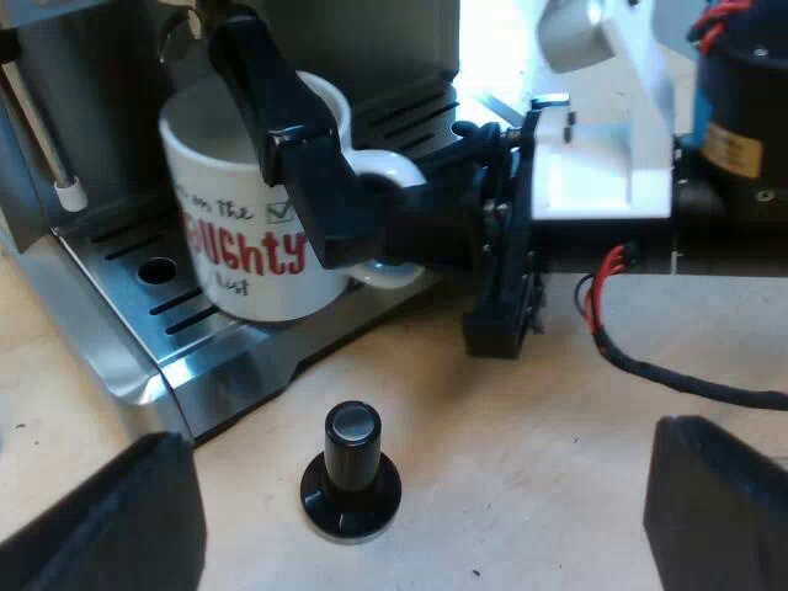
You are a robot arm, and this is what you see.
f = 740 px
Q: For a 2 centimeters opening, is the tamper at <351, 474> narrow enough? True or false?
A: False.
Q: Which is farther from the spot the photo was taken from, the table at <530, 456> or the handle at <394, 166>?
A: The table, it's more distant.
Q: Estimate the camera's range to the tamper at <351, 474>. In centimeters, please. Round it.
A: 34 centimeters or so.
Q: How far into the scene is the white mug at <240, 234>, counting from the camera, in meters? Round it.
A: Close to 0.32 meters.
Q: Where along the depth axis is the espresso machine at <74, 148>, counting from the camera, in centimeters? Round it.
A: 37 centimeters.
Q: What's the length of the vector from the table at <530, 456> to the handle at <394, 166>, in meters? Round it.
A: About 0.17 meters apart.
